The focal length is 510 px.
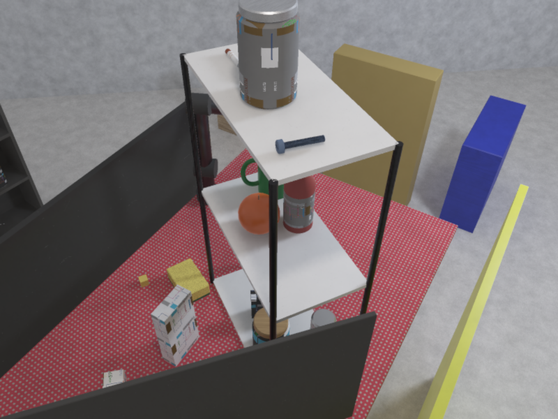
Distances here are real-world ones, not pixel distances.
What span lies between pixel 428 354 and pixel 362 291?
930 millimetres

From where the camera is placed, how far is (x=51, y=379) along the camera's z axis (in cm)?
111.7

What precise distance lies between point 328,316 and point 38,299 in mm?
835

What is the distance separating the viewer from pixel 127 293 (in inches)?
50.57

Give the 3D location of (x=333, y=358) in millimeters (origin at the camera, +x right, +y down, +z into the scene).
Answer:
(80, 220, 753)

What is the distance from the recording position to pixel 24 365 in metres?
1.140

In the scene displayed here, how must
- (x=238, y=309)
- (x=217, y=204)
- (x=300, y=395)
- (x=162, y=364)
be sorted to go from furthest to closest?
(x=238, y=309) → (x=162, y=364) → (x=217, y=204) → (x=300, y=395)

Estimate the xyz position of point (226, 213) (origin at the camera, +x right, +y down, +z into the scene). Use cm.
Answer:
(-10.7, 0.8, 104.1)

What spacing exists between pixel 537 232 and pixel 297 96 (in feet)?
7.170

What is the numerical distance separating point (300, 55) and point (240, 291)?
0.633 meters

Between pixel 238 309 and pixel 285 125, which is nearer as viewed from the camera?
pixel 285 125

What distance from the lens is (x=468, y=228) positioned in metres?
2.526

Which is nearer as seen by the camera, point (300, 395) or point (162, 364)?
point (300, 395)

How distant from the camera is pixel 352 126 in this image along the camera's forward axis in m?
0.729

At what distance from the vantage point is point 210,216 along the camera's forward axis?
4.869ft

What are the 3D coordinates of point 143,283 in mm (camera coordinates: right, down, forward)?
(-343, 186, 1291)

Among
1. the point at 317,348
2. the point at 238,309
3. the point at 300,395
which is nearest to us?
the point at 317,348

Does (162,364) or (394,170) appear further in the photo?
(162,364)

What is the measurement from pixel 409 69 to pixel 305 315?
135.7 cm

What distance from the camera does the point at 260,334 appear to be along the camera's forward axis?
1.075m

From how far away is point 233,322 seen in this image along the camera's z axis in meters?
1.217

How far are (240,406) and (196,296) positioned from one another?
1.718 ft

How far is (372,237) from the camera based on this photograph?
1432 mm
